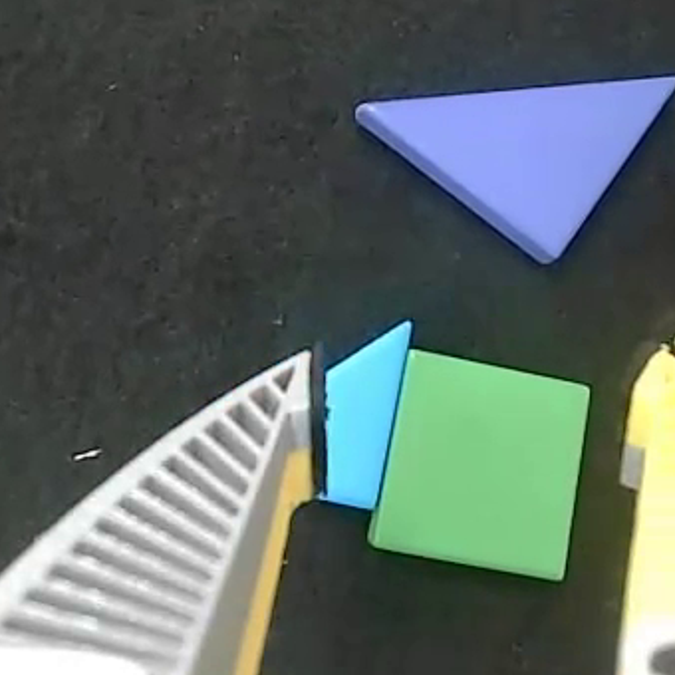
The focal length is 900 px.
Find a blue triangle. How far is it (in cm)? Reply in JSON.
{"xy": [531, 149], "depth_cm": 17.2}
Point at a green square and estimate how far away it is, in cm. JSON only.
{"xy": [483, 463], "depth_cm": 15.8}
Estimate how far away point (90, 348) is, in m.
0.16
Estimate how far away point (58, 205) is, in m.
0.16
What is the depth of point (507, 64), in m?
0.18
